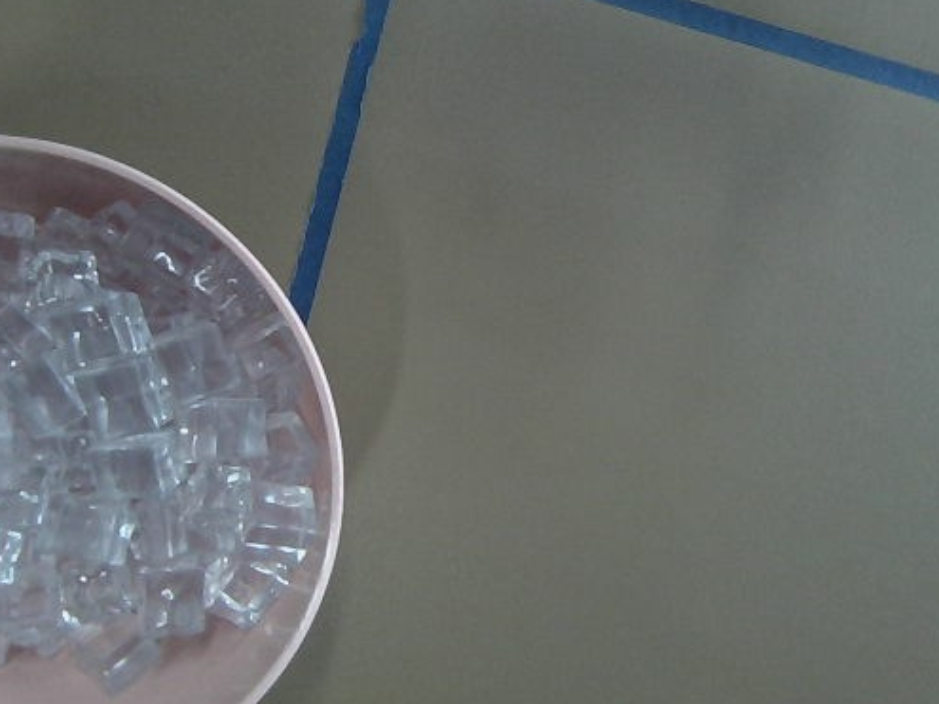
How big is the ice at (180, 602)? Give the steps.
Real size ≈ 2.1 cm
Edges: (145, 602), (203, 602)
Size in the image = 203 - 145 = 58 px
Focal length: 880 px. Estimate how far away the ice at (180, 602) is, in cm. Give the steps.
Distance from the camera = focal length * real size / size in the image = 880 * 2.1 / 58 = 31.9 cm
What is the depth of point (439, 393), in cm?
35.9
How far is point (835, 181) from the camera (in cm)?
35.8
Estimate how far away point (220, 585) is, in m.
0.305
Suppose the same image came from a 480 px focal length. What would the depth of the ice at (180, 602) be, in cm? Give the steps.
Distance from the camera = focal length * real size / size in the image = 480 * 2.1 / 58 = 17.4 cm
